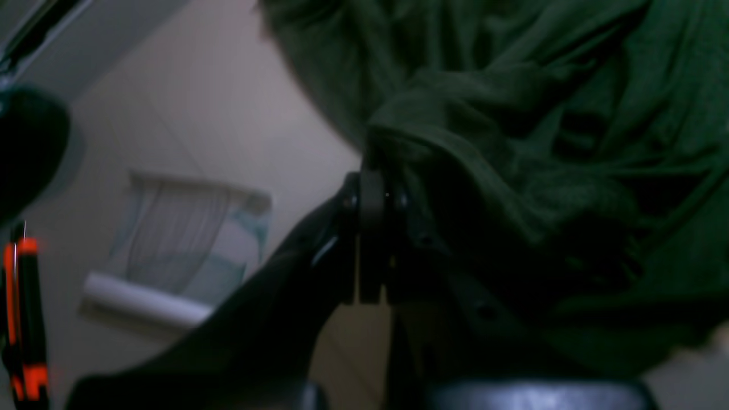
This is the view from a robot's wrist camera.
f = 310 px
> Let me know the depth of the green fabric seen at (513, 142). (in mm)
About 189 millimeters.
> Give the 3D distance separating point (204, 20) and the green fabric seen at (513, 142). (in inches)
About 11.0 inches apart.
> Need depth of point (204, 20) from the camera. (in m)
That's 0.272 meters.
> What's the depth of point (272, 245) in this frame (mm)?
Looks like 222 millimeters.
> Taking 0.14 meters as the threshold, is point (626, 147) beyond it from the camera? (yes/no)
yes
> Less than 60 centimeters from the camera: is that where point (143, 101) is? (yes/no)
yes
